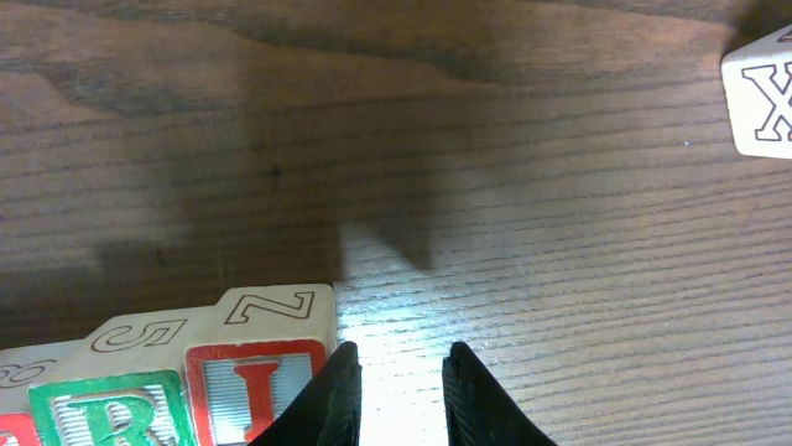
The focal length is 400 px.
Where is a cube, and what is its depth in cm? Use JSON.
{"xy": [757, 67], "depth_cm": 10.2}
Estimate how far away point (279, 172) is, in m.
0.10
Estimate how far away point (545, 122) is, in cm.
11.0
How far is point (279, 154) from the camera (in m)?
0.10
